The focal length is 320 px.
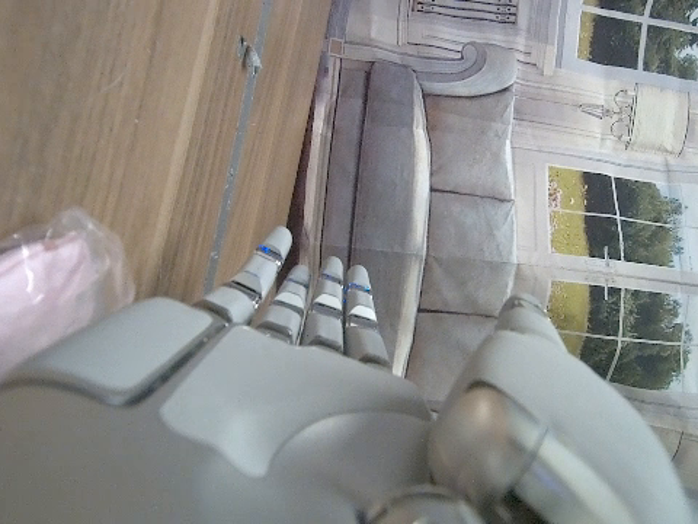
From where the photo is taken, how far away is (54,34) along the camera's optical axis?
118mm

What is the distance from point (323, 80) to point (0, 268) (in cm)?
55.8

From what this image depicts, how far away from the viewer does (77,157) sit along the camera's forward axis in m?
0.136

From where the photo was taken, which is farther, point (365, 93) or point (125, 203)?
point (365, 93)

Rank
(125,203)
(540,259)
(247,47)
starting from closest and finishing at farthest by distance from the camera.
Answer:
(125,203), (247,47), (540,259)

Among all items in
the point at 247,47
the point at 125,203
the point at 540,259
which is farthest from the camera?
the point at 540,259

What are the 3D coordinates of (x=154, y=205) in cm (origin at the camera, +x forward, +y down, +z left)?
(18.9, -2.8, 10.4)

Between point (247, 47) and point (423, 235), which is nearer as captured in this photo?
point (247, 47)

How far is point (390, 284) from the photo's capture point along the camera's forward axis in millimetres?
525

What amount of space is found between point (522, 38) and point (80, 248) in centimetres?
70.4

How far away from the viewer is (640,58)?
0.559 meters

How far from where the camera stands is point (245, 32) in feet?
0.853

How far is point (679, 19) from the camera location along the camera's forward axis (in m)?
0.556

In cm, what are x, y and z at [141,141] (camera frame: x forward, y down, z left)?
(16.9, -5.3, 9.8)

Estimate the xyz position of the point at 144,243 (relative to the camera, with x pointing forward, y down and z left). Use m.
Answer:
(0.186, -0.009, 0.107)

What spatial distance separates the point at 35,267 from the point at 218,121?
166mm

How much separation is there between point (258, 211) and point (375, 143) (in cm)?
26.2

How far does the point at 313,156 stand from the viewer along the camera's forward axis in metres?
0.560

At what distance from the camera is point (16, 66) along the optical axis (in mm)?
109

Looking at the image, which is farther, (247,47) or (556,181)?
(556,181)

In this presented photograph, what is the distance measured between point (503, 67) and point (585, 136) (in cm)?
19.0

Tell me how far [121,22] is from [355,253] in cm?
41.0

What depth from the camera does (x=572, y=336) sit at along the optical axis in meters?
0.504
